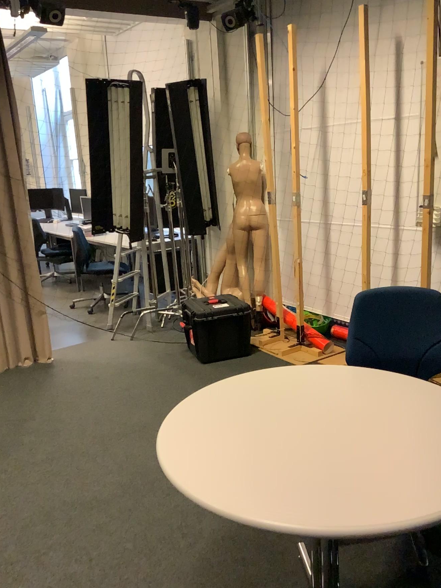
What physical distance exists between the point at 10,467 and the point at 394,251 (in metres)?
2.87

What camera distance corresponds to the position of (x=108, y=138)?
4.58m

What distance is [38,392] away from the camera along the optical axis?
3759 mm

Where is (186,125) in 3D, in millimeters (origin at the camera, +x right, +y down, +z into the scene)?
(-296, -1472, 4664)

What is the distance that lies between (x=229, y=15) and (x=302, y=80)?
81cm

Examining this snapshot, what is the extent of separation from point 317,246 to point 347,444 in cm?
303

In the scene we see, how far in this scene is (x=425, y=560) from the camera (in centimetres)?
172

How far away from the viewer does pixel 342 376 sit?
6.38 ft

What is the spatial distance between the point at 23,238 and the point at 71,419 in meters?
1.63

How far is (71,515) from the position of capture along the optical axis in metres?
2.39

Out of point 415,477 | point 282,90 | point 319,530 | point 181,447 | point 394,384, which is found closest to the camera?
point 319,530

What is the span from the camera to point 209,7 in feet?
14.3

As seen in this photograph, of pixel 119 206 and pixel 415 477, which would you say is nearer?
pixel 415 477

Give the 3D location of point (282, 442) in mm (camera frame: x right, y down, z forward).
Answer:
(174, 418, 1507)

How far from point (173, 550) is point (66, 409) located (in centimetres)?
157

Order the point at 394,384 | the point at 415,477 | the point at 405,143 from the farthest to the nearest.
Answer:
the point at 405,143 > the point at 394,384 > the point at 415,477

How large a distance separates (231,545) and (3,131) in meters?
3.36

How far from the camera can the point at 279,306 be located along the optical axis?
15.0 ft

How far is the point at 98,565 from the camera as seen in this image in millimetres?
2088

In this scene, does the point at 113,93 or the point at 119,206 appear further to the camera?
the point at 119,206

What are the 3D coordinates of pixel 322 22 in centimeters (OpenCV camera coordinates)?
(77, -204, 402)

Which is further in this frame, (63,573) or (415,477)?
(63,573)

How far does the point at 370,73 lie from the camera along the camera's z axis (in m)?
3.73
